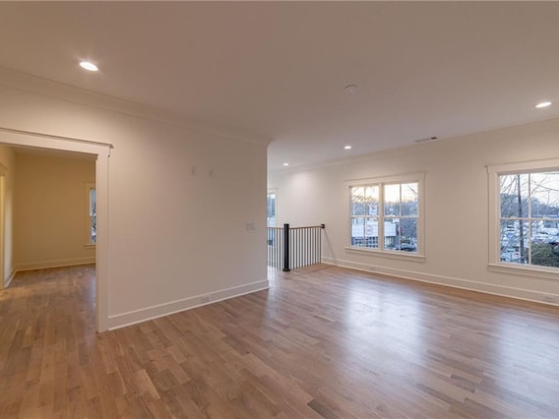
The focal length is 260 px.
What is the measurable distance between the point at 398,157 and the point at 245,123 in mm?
3514

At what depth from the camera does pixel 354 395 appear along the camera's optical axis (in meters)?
1.95

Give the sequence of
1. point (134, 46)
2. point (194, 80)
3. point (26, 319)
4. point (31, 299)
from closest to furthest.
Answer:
point (134, 46) < point (194, 80) < point (26, 319) < point (31, 299)

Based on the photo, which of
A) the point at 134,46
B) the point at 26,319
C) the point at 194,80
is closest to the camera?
the point at 134,46

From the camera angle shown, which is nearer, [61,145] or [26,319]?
[61,145]

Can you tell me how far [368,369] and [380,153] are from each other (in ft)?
15.4

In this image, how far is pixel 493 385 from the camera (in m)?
2.01

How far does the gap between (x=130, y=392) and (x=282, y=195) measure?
22.3 ft

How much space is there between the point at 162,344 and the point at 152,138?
8.42 ft

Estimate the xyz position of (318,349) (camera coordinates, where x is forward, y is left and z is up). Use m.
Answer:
(2.63, -0.41, -1.45)

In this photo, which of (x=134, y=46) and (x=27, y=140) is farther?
(x=27, y=140)

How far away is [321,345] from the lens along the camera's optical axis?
8.89 ft

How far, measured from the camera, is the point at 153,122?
3.54m

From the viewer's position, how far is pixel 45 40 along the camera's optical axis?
2126mm

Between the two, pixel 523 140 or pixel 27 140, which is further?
pixel 523 140

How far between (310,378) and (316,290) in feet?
8.13

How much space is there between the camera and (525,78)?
8.42 ft

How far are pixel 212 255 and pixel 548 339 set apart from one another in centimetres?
432

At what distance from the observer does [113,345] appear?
110 inches

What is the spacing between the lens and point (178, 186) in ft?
12.4

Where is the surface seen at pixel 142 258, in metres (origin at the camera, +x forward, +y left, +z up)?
(3.44, 1.79, -0.64)

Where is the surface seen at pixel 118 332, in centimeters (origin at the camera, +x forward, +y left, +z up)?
(309, 188, -145)

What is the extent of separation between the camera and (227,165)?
170 inches
